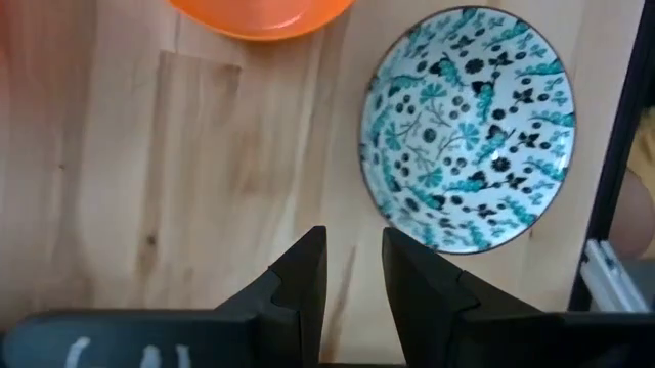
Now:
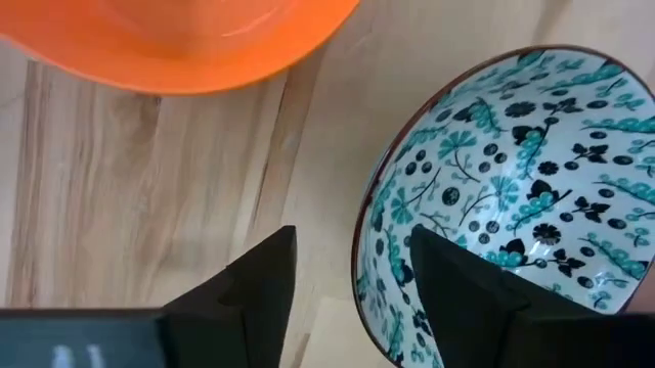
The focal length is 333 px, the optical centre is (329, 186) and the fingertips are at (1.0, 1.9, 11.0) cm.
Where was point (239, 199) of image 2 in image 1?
[296, 139]
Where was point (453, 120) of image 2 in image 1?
[429, 72]
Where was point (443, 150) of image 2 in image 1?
[423, 98]
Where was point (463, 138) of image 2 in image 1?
[436, 90]
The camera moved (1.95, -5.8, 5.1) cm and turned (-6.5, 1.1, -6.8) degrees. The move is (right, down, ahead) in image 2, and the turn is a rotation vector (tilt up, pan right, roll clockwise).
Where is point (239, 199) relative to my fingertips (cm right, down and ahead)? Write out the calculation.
In image 1: (296, 139)
Lens distortion: small
With the camera's turn undone = (296, 139) rotated by (6.5, -1.1, 6.8) degrees = (297, 96)
Disparity in y = 96 − 199 = -103 px
Pixels from centre = 96 − 186 = -90 px
Depth = (focal length × move down − pixels from centre × move ahead) / disparity = (333 × (-5.8) − (-90) × 5.1) / (-103) = (-1931.4 − (-459)) / (-103) = -1472.4 / (-103) = 14.3 cm
Right of the camera = (x − centre x) × depth / focal length = (239 − 329) × 14.3 / 333 = -3.9 cm
Down from the camera = (y − centre y) × depth / focal length = (199 − 186) × 14.3 / 333 = 0.6 cm
Offset = (right, down, depth) − fingertips = (-3.9, 0.6, 14.3) − (1.0, 1.9, 11.0) = (-4.9, -1.3, 3.3) cm
Would closing now pinch that exact spot? no
